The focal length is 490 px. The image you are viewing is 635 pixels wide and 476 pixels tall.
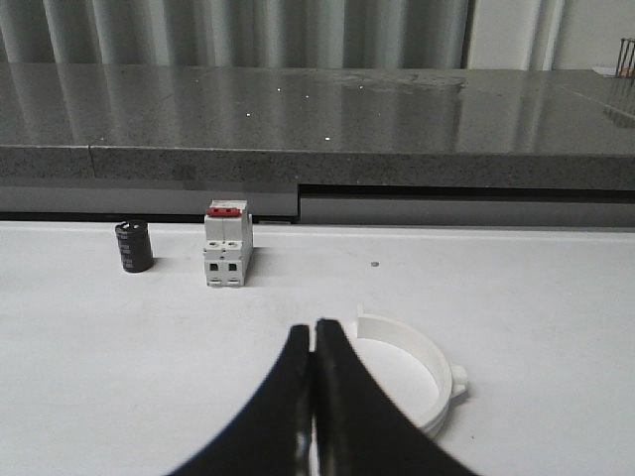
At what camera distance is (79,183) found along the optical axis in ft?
1.884

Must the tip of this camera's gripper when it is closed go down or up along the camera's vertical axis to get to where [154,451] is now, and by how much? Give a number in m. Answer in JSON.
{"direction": "down", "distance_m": 0.108}

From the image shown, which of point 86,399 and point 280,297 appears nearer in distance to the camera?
point 86,399

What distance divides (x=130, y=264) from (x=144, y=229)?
0.124 ft

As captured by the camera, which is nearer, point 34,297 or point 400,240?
point 34,297

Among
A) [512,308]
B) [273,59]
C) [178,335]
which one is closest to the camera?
[178,335]

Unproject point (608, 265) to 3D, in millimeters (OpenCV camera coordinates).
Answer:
(307, 40, 514)

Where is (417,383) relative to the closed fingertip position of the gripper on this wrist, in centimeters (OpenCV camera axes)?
(7.3, 8.4, 24.5)

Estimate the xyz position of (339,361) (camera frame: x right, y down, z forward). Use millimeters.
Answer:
(5, 26, 93)

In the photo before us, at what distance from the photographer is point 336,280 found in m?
0.485

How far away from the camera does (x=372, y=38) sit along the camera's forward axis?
3.428 ft

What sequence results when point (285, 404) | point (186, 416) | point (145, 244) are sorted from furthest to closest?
point (145, 244) → point (186, 416) → point (285, 404)

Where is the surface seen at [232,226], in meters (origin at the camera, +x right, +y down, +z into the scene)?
(-0.077, 0.000, 0.458)

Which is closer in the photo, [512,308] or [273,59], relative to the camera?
[512,308]

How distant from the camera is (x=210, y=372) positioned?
37.0 centimetres

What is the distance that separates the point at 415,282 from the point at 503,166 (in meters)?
0.170

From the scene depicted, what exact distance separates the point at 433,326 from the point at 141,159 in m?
0.359

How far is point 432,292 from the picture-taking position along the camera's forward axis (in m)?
0.468

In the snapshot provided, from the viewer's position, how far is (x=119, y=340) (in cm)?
40.2

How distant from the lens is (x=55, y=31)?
3.386 ft

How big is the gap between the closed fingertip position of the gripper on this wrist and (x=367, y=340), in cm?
29.7

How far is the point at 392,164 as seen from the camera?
53.9 cm

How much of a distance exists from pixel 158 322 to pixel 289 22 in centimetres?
78.8

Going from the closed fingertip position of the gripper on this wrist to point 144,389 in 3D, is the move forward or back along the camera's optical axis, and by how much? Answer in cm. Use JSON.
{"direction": "forward", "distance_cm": 23.8}

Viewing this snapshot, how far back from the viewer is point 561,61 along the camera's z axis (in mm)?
1082

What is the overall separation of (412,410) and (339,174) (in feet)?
0.925

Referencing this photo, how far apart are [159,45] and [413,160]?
2.436 feet
